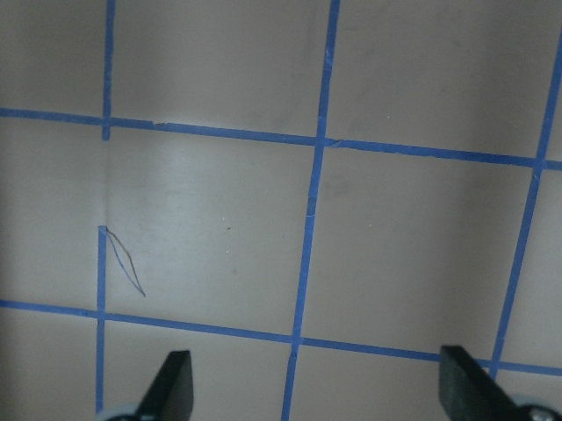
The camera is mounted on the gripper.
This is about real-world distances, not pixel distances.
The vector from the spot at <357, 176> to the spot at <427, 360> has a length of 24.0 cm.
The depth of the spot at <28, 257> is 50.8 cm.
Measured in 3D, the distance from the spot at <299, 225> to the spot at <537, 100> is 28.8 cm.
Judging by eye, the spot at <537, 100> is 43.1 cm from the camera.
